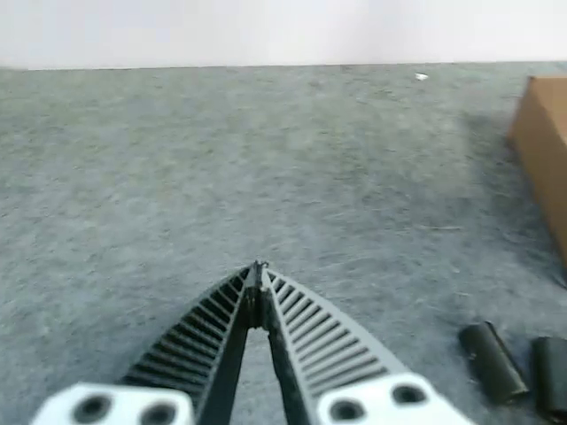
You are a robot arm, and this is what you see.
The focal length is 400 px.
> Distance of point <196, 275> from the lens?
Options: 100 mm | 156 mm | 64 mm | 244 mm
244 mm
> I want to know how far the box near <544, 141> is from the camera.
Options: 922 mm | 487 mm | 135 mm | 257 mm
257 mm
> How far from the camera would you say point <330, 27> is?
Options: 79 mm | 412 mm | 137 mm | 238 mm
412 mm
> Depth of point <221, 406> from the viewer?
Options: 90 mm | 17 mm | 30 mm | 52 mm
90 mm
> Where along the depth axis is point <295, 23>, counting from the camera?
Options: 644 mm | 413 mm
413 mm
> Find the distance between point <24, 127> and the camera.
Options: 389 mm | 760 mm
389 mm
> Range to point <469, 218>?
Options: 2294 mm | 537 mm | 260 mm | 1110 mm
260 mm
